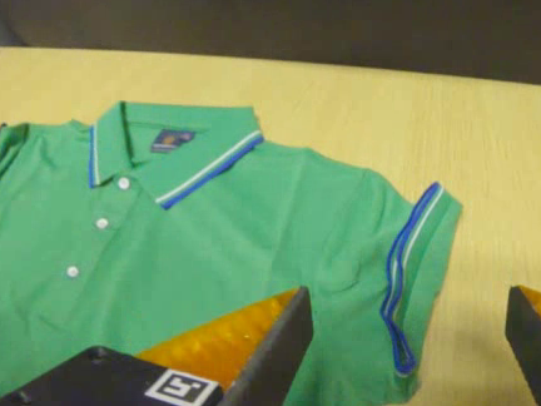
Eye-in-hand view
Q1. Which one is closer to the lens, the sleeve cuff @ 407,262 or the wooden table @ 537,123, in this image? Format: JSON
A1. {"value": "sleeve cuff"}

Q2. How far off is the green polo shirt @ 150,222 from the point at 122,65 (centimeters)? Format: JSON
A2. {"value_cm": 30.6}

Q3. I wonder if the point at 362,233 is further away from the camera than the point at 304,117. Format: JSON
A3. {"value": false}

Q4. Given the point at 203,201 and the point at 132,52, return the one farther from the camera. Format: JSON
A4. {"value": "point at 132,52"}

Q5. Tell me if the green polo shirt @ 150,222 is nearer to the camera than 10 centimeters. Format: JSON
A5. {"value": false}

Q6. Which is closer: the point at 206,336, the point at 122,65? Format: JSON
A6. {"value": "point at 206,336"}

